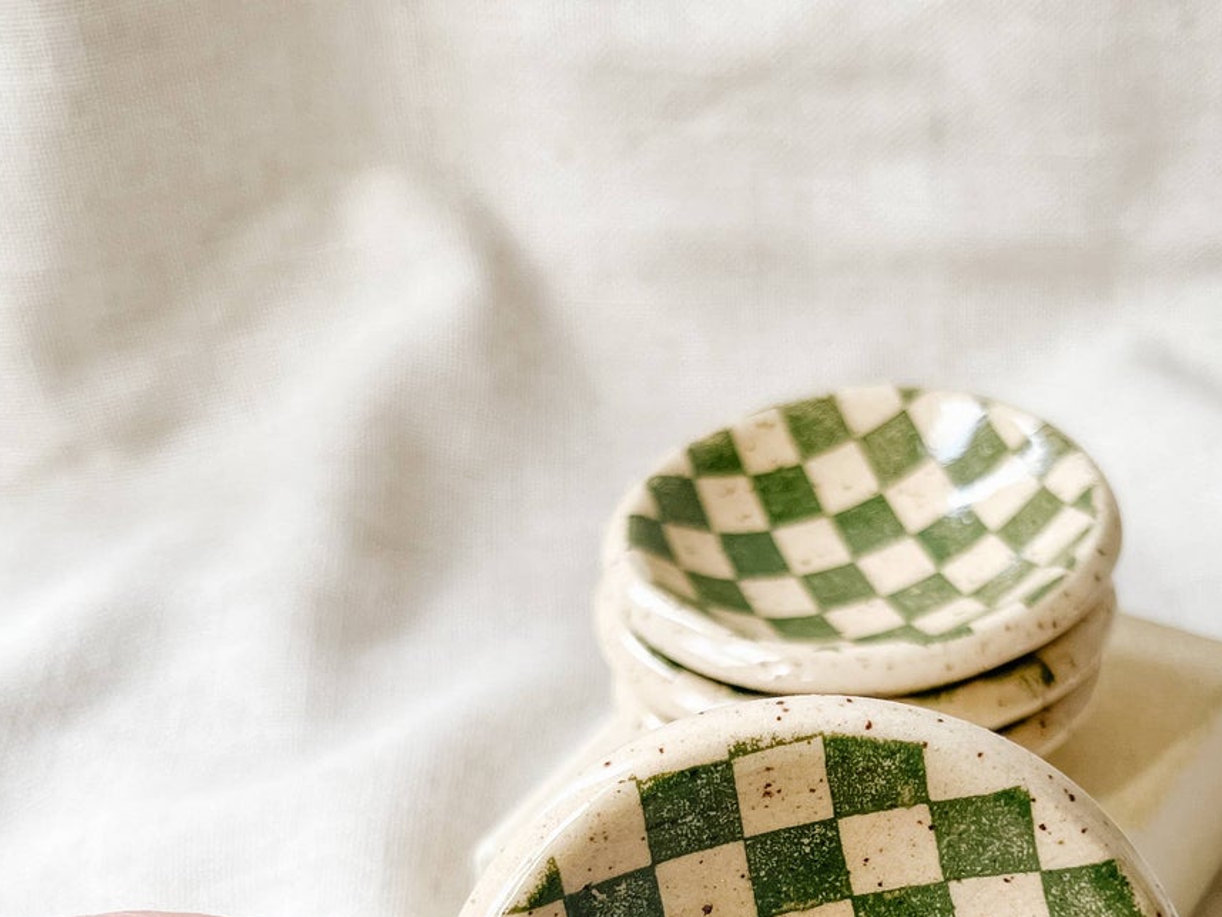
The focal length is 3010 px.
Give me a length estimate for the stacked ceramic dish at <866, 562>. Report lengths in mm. around 84 millimeters
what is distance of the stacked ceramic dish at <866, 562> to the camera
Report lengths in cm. Estimated at 50.5 centimeters.
